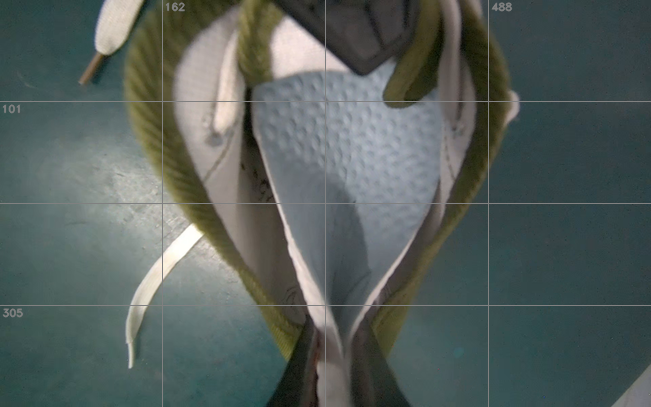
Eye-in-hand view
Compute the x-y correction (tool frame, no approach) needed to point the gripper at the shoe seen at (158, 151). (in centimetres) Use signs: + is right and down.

[-3.8, -7.4]

